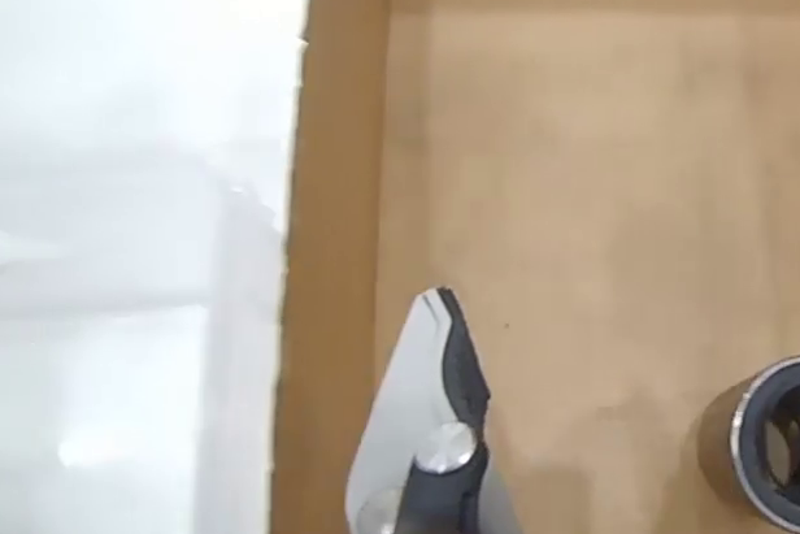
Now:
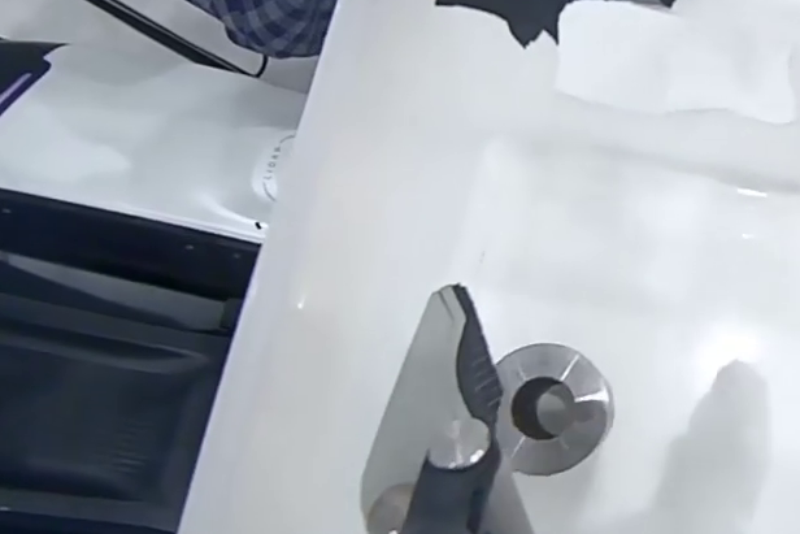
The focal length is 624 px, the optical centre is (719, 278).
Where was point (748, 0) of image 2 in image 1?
out of view
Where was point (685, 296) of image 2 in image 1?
[105, 449]
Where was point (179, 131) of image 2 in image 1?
out of view
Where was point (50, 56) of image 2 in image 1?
out of view
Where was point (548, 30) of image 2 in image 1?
out of view
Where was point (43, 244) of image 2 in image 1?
out of view
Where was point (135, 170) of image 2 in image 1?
out of view
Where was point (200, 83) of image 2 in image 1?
out of view
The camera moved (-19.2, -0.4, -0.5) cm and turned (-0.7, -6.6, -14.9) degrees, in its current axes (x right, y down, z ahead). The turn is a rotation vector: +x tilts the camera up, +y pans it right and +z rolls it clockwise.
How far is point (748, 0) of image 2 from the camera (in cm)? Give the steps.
In image 1: out of view, so can't triangulate
Estimated depth ≈ 16.1 cm
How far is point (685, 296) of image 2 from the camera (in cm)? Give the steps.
In image 1: (105, 449)
Lens distortion: too large to triangulate
Estimated depth ≈ 24.5 cm
